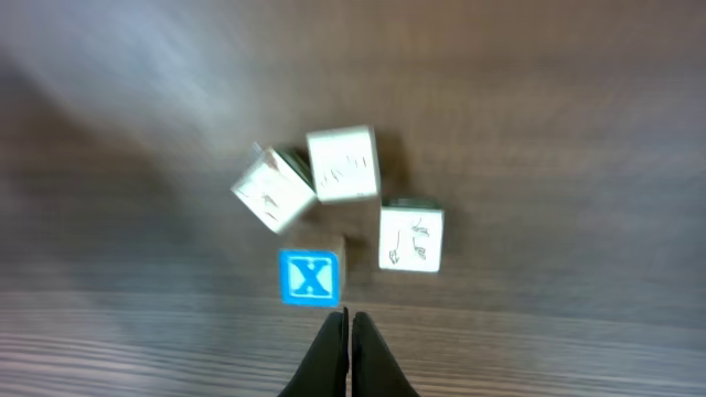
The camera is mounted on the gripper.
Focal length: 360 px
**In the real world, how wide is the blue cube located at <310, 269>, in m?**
That'd be about 0.030m.

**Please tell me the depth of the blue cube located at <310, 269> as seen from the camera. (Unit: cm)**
The camera is 17.5cm from the blue cube located at <310, 269>.

